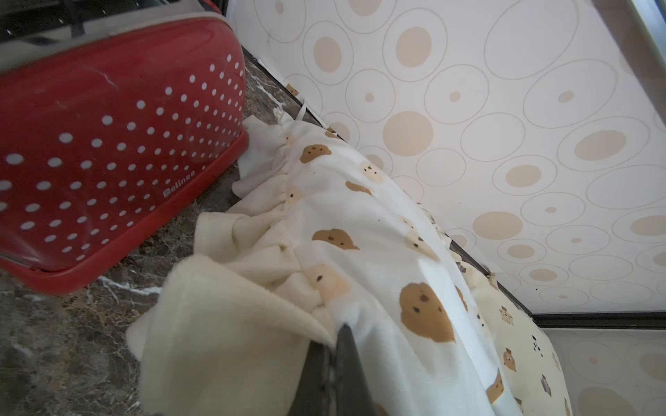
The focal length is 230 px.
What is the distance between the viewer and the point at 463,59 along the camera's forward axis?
0.380 m

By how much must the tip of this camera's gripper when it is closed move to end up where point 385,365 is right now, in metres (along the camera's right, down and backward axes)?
(0.022, 0.011, -0.001)

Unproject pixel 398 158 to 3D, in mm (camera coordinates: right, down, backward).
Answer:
(162, -107, -556)

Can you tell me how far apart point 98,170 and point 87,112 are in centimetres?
4.5

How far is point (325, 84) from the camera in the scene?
1.606 ft

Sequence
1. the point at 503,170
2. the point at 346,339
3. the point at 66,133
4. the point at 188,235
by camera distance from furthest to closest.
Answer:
the point at 503,170
the point at 188,235
the point at 66,133
the point at 346,339

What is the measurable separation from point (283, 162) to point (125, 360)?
25.5 centimetres

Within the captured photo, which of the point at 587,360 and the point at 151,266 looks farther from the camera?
the point at 587,360

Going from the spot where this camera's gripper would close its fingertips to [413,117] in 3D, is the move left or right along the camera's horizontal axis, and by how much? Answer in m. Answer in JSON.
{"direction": "right", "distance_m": 0.170}

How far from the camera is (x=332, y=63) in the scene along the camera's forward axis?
1.494 feet

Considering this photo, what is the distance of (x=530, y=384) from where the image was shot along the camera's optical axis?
1.243 feet

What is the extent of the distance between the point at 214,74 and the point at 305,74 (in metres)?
0.309

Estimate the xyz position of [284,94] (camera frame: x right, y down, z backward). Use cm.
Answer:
(-9.7, -22.0, -48.7)

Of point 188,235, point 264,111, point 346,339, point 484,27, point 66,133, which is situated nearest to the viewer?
point 346,339

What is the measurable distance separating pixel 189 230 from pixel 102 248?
9.0cm

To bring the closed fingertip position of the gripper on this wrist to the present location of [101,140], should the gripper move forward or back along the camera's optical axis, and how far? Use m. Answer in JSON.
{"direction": "forward", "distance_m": 0.065}

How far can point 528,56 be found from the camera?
35.0cm

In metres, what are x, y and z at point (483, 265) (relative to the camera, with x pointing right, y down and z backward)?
(0.469, 0.167, -0.716)

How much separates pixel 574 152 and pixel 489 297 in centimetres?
29.3

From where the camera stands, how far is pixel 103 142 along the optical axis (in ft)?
0.532

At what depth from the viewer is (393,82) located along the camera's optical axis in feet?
1.451

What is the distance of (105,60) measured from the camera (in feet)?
0.472

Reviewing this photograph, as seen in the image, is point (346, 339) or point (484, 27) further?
point (484, 27)

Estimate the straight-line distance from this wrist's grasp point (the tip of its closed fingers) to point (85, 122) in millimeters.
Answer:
191

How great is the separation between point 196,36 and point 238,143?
0.162m

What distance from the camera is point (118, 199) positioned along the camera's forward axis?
0.666 ft

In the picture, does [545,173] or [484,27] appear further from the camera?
[545,173]
